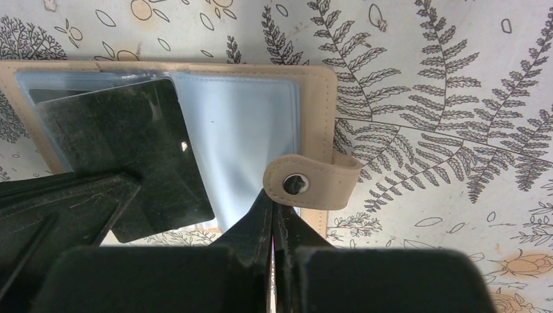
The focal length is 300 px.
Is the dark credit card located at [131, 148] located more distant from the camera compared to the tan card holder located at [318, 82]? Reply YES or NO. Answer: YES.
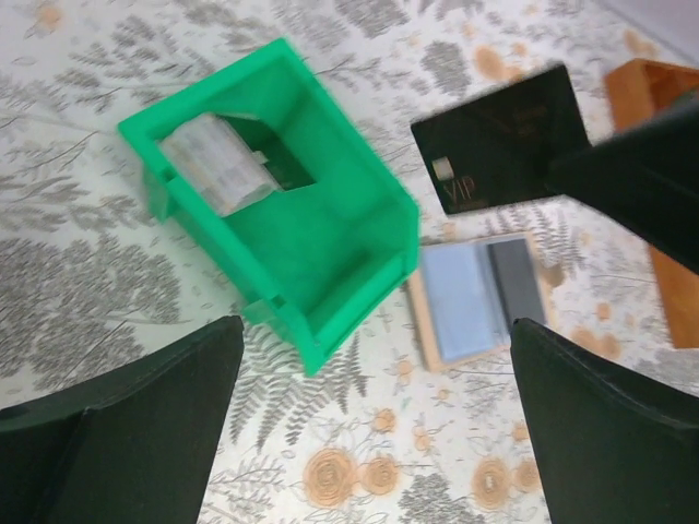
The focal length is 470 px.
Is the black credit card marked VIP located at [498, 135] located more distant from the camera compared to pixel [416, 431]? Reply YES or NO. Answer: NO.
